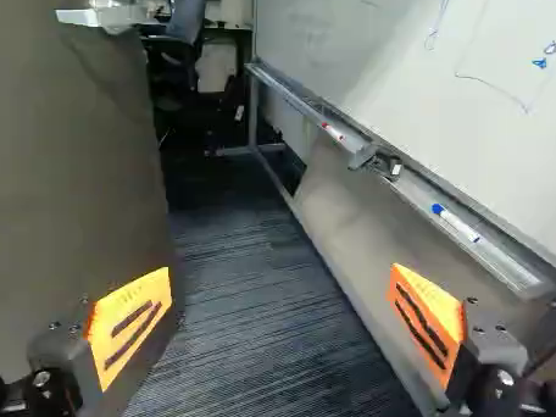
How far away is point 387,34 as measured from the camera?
780mm

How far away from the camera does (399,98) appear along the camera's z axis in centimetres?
77.8

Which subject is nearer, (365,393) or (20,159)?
(20,159)

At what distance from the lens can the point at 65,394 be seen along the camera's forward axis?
0.095 metres

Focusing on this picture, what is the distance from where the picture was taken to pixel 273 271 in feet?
4.475

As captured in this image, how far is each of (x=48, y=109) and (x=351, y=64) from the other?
83.5 cm

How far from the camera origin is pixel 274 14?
1416 millimetres

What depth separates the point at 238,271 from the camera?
1343 mm

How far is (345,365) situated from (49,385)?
3.664 feet

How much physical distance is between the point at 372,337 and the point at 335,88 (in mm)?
944

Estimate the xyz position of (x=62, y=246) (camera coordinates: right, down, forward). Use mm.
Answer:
(-394, 70, 523)

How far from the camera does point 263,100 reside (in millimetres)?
2548

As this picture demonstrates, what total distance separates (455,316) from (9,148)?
0.547m

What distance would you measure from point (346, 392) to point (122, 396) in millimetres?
698

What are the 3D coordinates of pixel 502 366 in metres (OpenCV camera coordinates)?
(0.088, 0.062, 0.113)

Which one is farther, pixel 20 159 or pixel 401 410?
pixel 401 410

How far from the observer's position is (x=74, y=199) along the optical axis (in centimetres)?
52.2

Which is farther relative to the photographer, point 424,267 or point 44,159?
point 424,267

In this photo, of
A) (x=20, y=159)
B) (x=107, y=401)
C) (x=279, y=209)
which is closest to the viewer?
(x=20, y=159)

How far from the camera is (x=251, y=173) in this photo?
6.680 feet

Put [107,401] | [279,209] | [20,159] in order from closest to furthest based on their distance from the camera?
1. [20,159]
2. [107,401]
3. [279,209]

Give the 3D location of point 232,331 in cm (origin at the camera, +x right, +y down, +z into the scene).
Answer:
(-17.7, 46.9, 110.9)

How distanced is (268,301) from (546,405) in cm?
118.8
